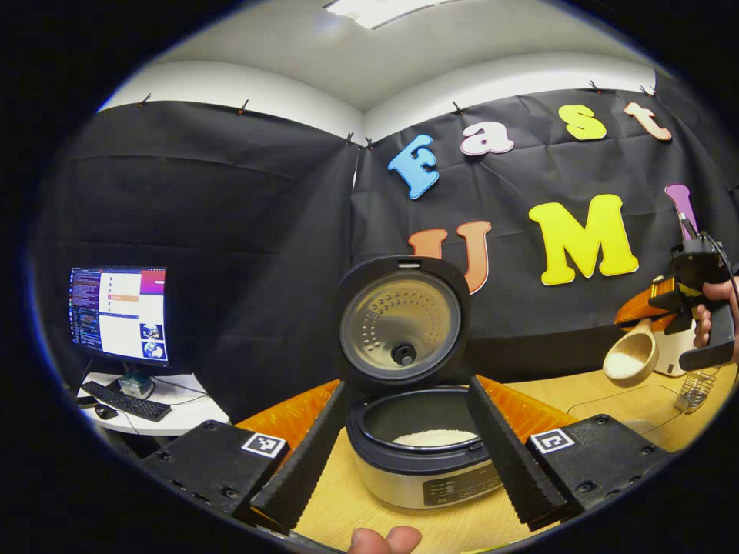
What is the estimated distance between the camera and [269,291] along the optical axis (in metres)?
0.854

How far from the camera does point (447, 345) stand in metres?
0.366

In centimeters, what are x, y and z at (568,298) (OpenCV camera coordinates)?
(54.4, 6.7, 51.0)

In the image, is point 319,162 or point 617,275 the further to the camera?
point 319,162

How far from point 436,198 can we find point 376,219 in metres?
0.272

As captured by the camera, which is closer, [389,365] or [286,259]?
[389,365]

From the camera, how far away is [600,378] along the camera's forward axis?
0.379 meters

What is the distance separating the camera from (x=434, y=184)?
0.863m

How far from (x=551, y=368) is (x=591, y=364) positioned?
133 mm

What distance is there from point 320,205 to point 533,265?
0.851m

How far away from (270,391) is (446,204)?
3.343ft

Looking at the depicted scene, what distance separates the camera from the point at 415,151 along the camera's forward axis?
3.041ft

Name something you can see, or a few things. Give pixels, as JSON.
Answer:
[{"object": "worktop", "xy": [612, 396]}]

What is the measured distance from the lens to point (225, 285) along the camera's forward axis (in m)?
0.765

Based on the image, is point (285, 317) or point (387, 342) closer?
point (387, 342)

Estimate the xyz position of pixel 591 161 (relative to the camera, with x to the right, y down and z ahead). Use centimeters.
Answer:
(67.4, -42.9, 44.3)

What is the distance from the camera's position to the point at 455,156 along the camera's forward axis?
0.810 m

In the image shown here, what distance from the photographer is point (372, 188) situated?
1053mm
